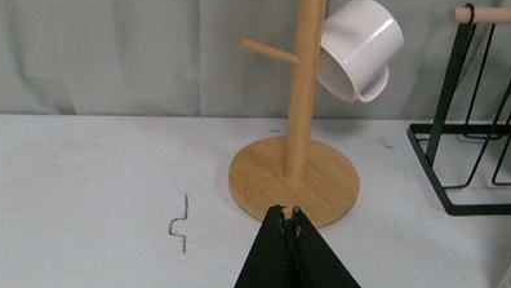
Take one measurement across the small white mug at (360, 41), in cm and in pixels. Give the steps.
Physical size ~ 8.9 cm
Opposite edges: (338, 96), (376, 3)
Apparent size = sqrt((376 - 338)**2 + (96 - 3)**2) = 100 px
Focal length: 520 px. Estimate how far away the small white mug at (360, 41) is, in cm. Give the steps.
Distance = focal length * physical size / apparent size = 520 * 8.9 / 100 = 46.3 cm
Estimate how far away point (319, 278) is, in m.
0.077
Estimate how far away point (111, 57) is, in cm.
53.4
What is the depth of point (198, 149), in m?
0.556
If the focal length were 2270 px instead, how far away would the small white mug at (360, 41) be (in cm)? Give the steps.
Distance = focal length * physical size / apparent size = 2270 * 8.9 / 100 = 202.0 cm
